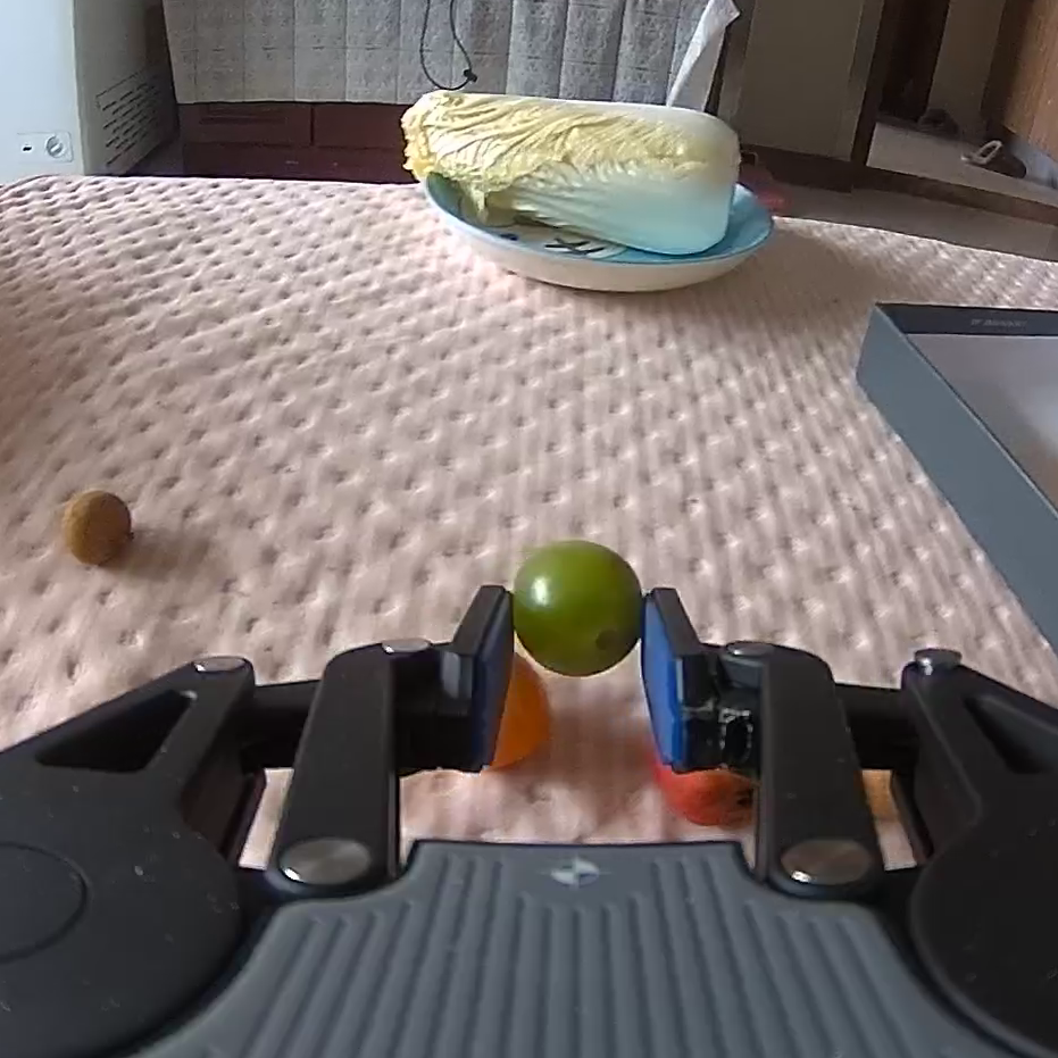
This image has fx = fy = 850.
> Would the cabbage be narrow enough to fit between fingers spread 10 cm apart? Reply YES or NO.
YES.
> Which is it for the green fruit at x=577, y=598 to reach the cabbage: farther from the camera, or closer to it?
Farther.
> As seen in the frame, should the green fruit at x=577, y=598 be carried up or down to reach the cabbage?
Up.
